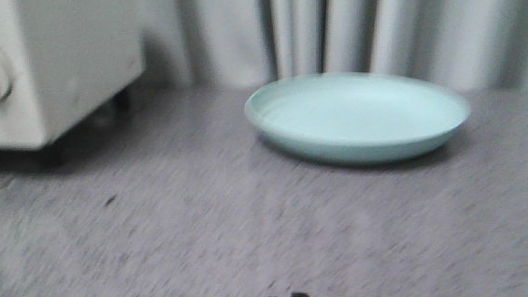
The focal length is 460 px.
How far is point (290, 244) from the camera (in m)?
0.282
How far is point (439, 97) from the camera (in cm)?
46.8
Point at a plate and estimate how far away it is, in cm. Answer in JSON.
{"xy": [365, 119], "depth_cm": 48.1}
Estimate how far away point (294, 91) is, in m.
0.502
